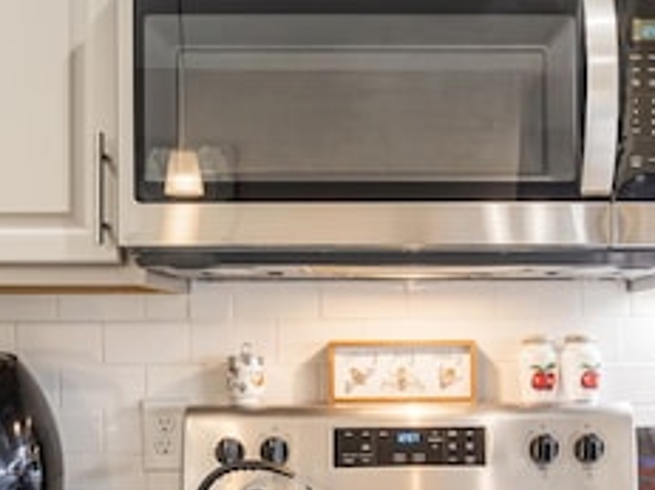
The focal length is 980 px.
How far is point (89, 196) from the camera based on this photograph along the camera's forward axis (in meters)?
1.42

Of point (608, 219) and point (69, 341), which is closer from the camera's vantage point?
point (608, 219)

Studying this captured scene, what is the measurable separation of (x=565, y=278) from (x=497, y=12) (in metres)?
0.52

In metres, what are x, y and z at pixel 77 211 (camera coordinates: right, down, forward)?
(-0.34, -0.04, 1.43)

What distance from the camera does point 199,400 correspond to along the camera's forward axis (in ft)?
5.68

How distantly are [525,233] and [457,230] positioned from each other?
0.09 m

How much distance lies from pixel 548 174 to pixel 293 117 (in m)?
0.36

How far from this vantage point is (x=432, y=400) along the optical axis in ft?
5.39

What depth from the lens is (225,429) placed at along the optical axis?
1.62 metres

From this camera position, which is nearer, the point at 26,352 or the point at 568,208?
the point at 568,208

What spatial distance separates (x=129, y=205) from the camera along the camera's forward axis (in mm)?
1389

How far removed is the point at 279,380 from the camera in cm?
172

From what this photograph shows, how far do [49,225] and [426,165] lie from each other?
53 centimetres

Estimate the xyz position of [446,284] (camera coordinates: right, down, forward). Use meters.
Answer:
(0.21, 0.07, 1.71)

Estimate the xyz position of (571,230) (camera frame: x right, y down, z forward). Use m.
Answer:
(0.33, -0.02, 1.32)

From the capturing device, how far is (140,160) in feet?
4.56

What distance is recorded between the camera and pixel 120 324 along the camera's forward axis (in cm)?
176

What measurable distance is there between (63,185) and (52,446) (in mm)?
421

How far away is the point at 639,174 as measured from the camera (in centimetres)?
132

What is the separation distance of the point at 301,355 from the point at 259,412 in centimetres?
15

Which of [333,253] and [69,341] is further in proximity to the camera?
[69,341]
